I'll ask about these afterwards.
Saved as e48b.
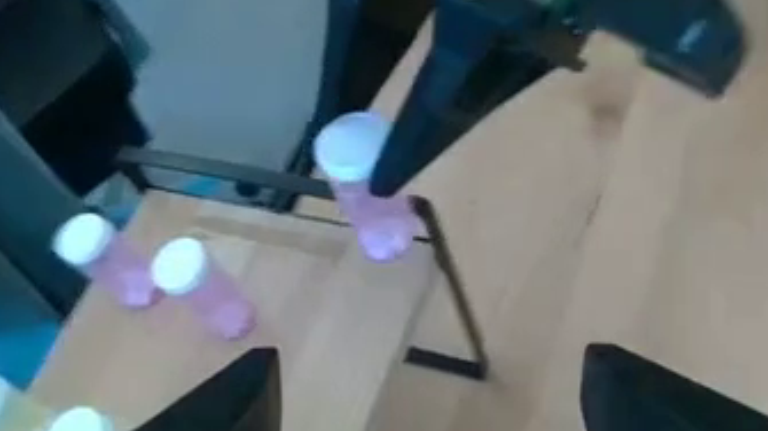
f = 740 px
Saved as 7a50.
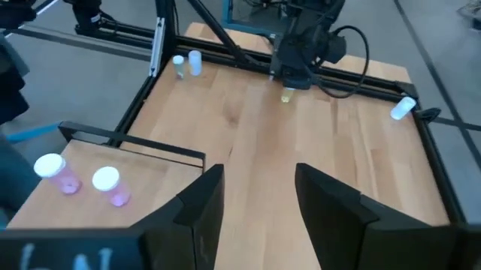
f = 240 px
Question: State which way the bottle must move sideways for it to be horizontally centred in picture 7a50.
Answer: Right.

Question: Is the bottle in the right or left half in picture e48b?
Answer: Left.

